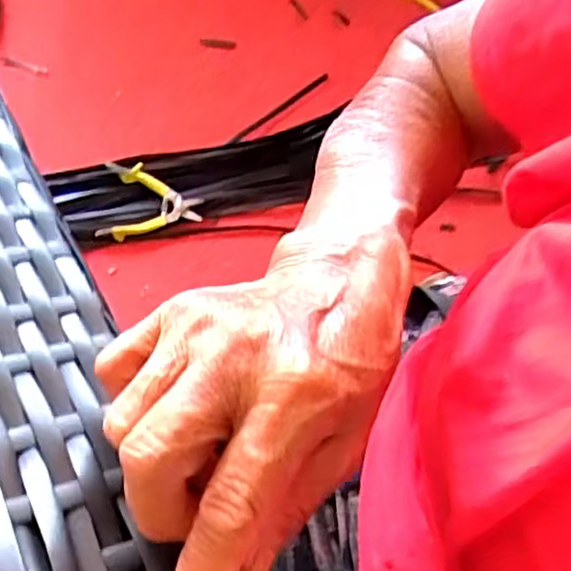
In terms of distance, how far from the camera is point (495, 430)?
0.273 meters

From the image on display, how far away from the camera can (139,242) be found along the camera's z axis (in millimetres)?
888

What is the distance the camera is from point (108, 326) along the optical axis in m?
0.273

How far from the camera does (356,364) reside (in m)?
0.213

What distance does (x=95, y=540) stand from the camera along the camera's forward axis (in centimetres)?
20.6

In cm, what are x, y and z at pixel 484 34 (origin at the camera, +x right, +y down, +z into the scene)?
(8.2, -10.6, 34.1)

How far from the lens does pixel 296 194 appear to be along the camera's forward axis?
0.956 meters

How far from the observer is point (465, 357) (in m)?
0.289

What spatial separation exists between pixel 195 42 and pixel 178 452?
3.169 ft

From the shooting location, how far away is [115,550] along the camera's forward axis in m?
0.207

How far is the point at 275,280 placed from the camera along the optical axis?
0.247 meters

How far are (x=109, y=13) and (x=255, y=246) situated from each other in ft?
1.359

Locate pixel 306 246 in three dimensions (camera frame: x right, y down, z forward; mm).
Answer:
(6, -13, 266)

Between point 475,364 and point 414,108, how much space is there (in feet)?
0.435

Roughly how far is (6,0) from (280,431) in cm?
101.1

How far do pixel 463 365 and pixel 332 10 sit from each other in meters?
0.942

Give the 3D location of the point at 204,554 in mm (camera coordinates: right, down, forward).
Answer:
(-23, 76, 186)
